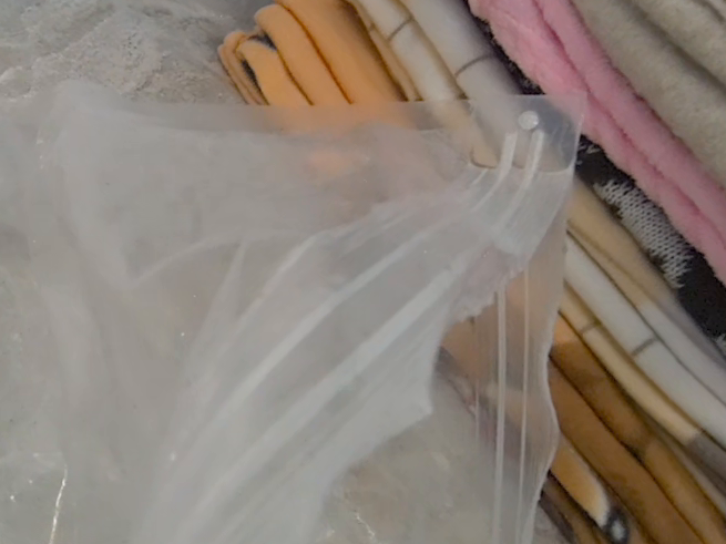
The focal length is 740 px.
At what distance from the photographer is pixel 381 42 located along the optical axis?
1.657ft

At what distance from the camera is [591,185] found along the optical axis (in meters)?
0.45

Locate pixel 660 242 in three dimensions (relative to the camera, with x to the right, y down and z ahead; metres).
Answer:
(0.131, -0.013, 0.432)

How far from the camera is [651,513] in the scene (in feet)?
1.33

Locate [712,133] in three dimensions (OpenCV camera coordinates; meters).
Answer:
(0.137, -0.056, 0.392)

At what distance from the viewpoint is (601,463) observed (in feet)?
1.36

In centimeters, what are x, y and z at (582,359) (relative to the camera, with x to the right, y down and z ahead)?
(9.9, 4.1, 43.4)

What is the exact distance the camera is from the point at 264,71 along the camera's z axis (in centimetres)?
48.5

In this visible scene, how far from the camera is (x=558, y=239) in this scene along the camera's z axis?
446mm

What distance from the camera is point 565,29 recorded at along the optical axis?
43.1 centimetres

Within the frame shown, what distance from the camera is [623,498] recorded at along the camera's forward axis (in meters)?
0.41

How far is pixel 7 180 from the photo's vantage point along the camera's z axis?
0.35 meters
